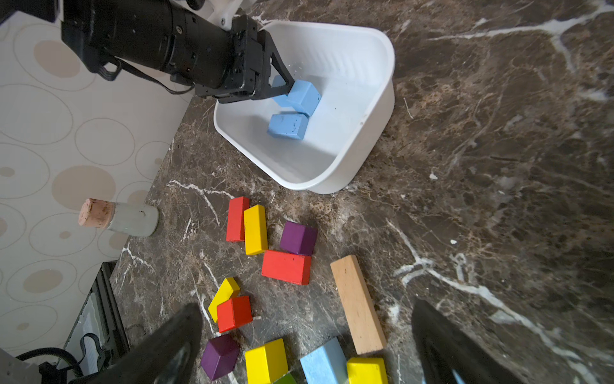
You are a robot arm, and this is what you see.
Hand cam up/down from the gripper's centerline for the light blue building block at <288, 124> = Up
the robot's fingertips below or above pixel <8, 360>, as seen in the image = Above
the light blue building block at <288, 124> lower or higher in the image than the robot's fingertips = Higher
